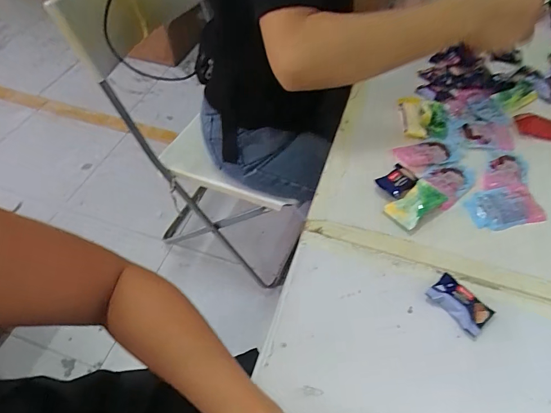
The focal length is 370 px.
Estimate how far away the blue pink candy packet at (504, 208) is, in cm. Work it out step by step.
Opposite edges: (468, 214), (538, 204)
Physical size ≈ 8.1 cm
Apparent size = sqrt((538 - 468)^2 + (214 - 204)^2) = 71 px
Distance = focal length * physical size / apparent size = 370 * 8.1 / 71 = 42.2 cm
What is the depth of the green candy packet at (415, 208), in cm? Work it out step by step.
Opposite edges: (394, 222), (435, 187)
Physical size ≈ 6.3 cm
Apparent size = sqrt((435 - 394)^2 + (222 - 187)^2) = 54 px
Distance = focal length * physical size / apparent size = 370 * 6.3 / 54 = 43.2 cm
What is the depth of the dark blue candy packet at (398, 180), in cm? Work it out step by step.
Opposite edges: (384, 193), (407, 170)
Physical size ≈ 3.9 cm
Apparent size = sqrt((407 - 384)^2 + (193 - 170)^2) = 33 px
Distance = focal length * physical size / apparent size = 370 * 3.9 / 33 = 43.7 cm
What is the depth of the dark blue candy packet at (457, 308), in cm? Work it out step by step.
Opposite edges: (434, 283), (484, 326)
Physical size ≈ 6.3 cm
Apparent size = sqrt((484 - 434)^2 + (326 - 283)^2) = 66 px
Distance = focal length * physical size / apparent size = 370 * 6.3 / 66 = 35.3 cm
